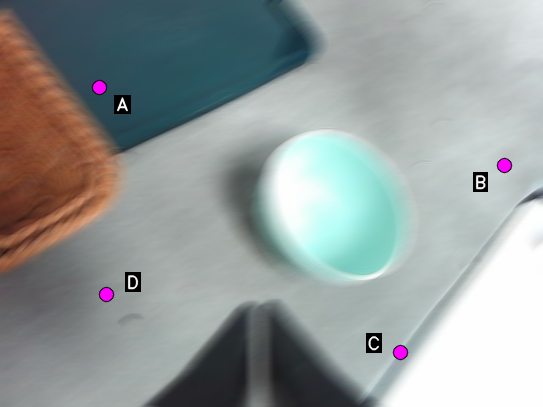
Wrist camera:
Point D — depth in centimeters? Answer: 31.2
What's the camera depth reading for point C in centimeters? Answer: 39.2
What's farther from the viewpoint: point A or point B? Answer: point B
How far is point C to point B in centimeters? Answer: 27.7
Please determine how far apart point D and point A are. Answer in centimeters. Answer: 16.0
